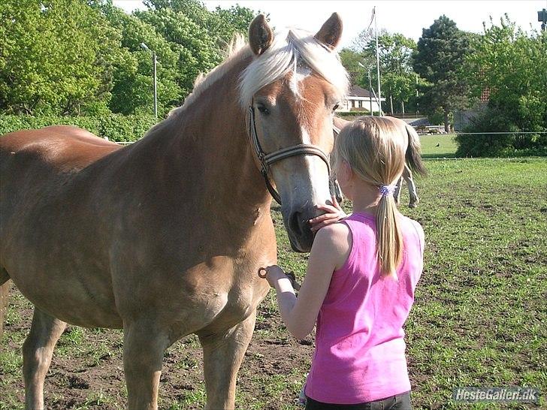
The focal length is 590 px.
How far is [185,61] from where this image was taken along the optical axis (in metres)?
54.0

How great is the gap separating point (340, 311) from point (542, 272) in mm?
5694

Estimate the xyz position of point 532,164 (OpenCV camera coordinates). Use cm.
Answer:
(938, -148, 2155)

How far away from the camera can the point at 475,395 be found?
3.91m

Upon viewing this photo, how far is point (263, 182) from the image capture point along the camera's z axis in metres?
2.62

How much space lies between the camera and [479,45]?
32.8 meters

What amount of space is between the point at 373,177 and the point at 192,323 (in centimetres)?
121

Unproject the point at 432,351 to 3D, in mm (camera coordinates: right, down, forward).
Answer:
(1249, 1149, 4676)

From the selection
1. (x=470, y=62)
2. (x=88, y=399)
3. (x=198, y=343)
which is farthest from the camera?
(x=470, y=62)

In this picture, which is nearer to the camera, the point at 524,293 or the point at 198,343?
the point at 198,343

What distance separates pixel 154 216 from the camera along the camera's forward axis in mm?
2713

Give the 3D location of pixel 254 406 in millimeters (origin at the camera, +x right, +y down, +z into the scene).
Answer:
(-125, 1311, 3867)

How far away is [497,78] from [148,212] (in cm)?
3006

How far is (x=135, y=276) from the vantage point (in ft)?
8.80

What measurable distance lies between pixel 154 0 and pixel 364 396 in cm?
7543

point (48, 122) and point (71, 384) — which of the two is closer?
point (71, 384)

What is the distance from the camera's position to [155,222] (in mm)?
2699

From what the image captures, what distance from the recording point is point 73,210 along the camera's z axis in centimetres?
314

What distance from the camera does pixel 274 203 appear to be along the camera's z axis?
11461 mm

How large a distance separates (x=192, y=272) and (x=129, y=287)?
0.32m

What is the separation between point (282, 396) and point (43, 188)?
6.71 ft

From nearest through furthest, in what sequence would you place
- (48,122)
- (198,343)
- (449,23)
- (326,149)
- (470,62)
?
(326,149), (198,343), (48,122), (470,62), (449,23)

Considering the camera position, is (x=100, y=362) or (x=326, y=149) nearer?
(x=326, y=149)
